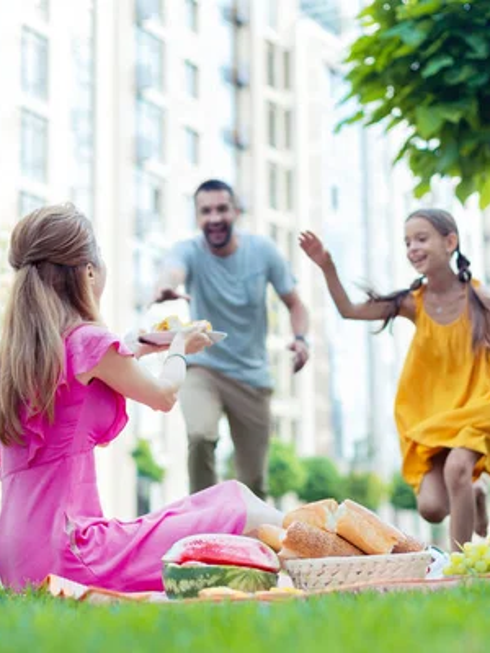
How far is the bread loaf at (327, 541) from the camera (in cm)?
424.2
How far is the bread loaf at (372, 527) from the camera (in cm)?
428.5
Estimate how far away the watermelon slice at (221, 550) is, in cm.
398.2
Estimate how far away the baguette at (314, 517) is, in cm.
443.0
